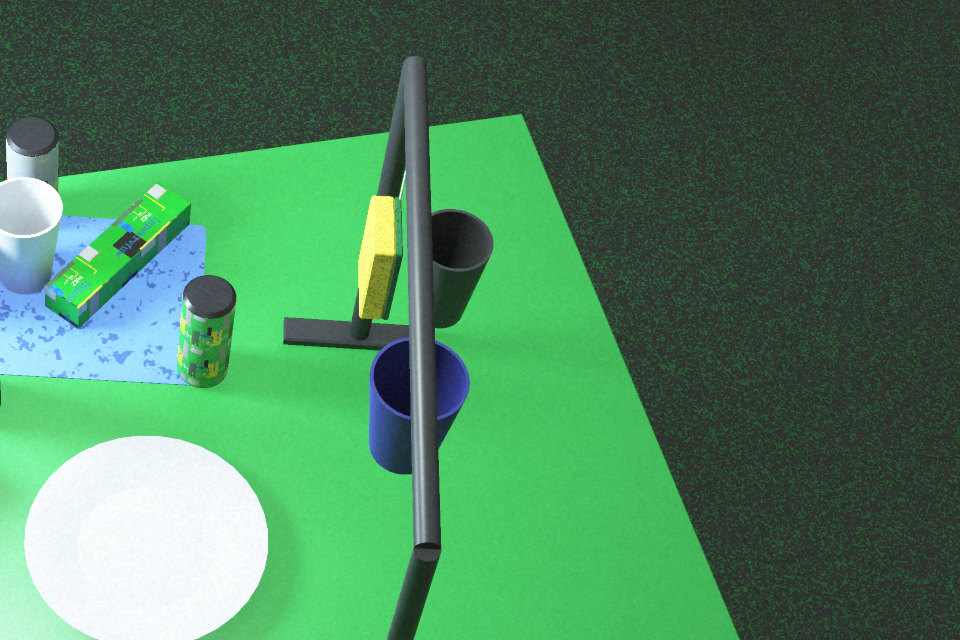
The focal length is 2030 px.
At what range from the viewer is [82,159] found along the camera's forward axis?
3.167 metres

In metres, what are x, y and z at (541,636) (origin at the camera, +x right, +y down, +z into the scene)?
(0.061, 0.313, 2.005)

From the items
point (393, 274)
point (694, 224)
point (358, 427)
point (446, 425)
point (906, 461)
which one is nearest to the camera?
point (446, 425)

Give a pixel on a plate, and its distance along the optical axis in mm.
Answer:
[146, 540], 1989 mm

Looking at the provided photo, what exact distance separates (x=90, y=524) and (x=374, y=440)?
17.07 inches

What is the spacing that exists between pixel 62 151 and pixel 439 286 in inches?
61.79

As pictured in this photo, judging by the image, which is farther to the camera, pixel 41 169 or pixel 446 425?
pixel 41 169

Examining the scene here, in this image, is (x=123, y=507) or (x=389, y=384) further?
(x=123, y=507)

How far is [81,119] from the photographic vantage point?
3.212m

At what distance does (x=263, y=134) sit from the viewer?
3257 millimetres

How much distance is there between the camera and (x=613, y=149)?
3.364 metres

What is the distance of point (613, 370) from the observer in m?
2.206

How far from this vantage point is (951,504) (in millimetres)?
3066

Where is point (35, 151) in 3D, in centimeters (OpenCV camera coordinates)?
(-45.5, -17.2, 207.6)

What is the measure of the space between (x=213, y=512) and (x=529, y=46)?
163.1 cm

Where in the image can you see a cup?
(39, 230)

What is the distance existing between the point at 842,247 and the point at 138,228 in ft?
4.947

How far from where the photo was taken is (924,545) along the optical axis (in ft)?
9.894

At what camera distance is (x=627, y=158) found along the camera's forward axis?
132.18 inches
